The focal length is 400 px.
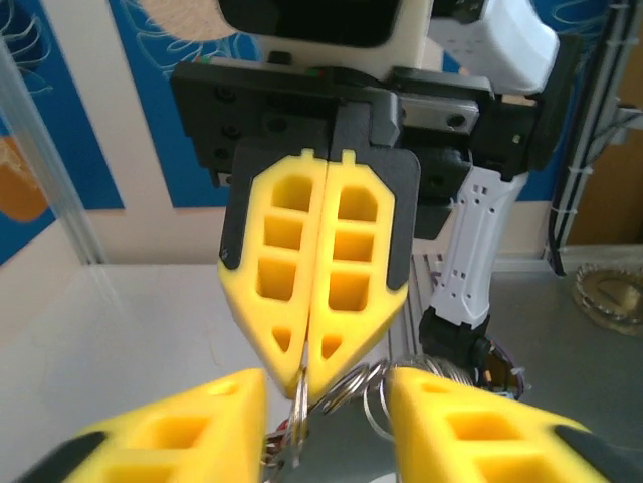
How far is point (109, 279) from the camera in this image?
34.21 inches

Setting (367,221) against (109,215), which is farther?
(109,215)

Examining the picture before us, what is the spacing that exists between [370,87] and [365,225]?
4.7cm

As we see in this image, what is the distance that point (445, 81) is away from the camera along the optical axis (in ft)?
0.40

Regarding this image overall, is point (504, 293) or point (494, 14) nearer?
point (494, 14)

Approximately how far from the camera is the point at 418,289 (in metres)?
0.77

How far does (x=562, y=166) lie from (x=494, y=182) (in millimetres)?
387

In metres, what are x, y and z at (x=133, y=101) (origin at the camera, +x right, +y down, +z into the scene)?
(-0.351, -0.259, 0.728)

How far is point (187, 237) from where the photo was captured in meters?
0.90

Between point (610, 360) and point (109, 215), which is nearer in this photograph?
point (610, 360)

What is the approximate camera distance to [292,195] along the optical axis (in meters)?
0.11

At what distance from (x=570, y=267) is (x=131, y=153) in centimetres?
91.0

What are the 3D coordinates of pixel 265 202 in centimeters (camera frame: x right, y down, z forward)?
(-1.5, -1.0, 10.7)

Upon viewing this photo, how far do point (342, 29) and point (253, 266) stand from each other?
0.06 metres

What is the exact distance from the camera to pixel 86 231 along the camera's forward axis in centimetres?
89.8

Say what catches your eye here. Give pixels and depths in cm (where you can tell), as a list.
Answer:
- round metal dish (608,298): 69.3 cm
- keyring (298,414)

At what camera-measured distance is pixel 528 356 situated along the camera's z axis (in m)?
0.62

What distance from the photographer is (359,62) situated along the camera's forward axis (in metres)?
0.12
